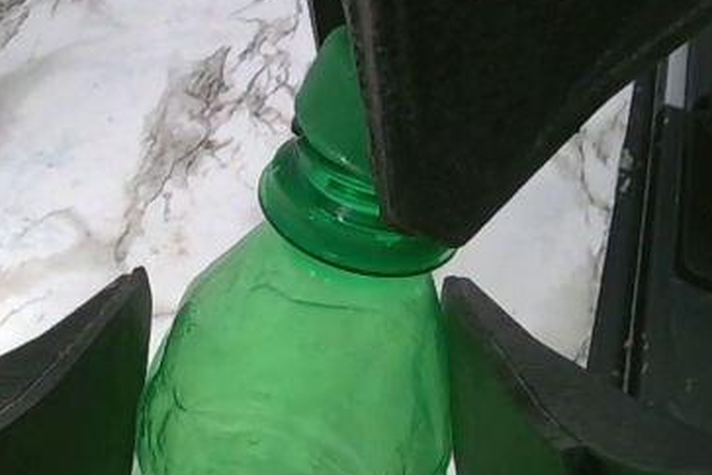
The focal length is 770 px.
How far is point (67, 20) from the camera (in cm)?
40.3
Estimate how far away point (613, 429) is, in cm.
7.7
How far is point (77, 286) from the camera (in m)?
0.31
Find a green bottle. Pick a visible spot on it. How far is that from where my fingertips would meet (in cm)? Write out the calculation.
Where the fingertips would meet: pixel (296, 296), depth: about 14.9 cm
Green bottle: pixel (296, 415), depth: about 11.8 cm
Forward = object depth - fingertip depth = 11.8 - 14.9 = -3.1 cm
Right of the fingertips: about 0.1 cm
Down from the fingertips: about 1.5 cm
Total distance = sqrt(forward^2 + right^2 + down^2) = sqrt((-3.1)^2 + 0.1^2 + 1.5^2) = 3.4 cm
